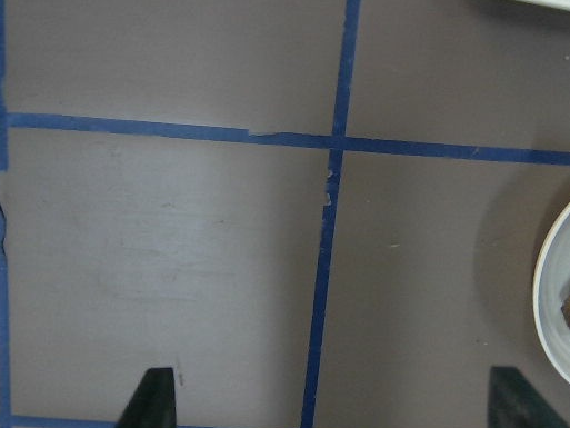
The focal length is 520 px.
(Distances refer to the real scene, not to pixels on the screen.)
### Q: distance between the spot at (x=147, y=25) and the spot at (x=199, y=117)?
71 mm

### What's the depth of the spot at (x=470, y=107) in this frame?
364 mm

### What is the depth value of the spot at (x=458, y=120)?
366 mm

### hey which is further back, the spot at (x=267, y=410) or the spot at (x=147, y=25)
The spot at (x=267, y=410)

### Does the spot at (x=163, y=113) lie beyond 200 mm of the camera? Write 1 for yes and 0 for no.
1

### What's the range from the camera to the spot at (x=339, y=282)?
395 mm

